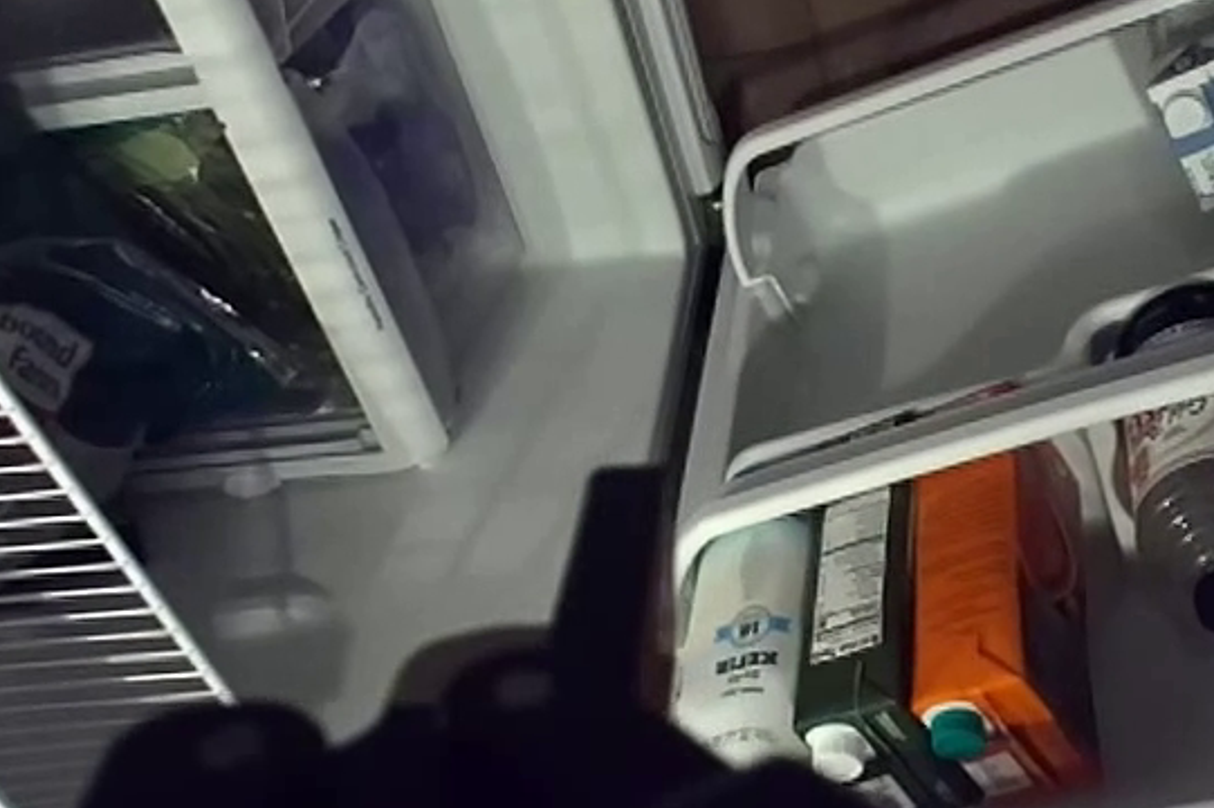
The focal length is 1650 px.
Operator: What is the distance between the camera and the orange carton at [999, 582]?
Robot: Its depth is about 794 millimeters.
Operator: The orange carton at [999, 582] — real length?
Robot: 169 millimeters.
